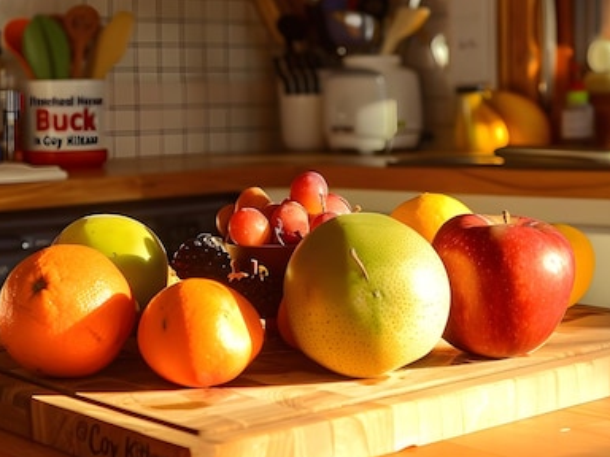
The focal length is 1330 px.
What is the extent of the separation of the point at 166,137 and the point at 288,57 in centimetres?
41

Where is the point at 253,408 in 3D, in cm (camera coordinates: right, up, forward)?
(-3, -12, 89)

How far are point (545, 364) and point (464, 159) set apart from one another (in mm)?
2027

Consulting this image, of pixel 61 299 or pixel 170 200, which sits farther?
pixel 170 200

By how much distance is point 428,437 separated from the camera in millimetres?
912

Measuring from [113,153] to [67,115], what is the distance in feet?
1.41

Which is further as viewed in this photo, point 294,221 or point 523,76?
point 523,76

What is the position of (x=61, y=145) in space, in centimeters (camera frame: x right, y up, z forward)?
(-59, 20, 319)

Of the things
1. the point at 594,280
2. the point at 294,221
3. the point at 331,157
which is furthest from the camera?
the point at 331,157

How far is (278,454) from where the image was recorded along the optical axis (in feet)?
2.72

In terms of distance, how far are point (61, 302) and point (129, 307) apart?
0.06m

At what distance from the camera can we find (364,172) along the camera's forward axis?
3.00 metres

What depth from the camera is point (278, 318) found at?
1.07 m

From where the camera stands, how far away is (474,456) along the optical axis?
0.88m

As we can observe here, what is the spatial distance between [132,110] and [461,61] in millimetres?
908

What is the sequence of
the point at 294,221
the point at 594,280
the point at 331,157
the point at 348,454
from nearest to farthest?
1. the point at 348,454
2. the point at 294,221
3. the point at 594,280
4. the point at 331,157

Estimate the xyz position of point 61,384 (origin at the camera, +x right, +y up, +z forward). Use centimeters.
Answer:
(-18, -12, 98)

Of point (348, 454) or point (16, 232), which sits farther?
point (16, 232)

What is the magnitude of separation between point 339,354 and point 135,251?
248 millimetres

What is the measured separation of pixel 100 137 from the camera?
3.25 metres

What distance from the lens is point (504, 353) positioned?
104 cm

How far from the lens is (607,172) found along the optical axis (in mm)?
2591

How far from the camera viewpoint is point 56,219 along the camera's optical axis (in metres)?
2.76
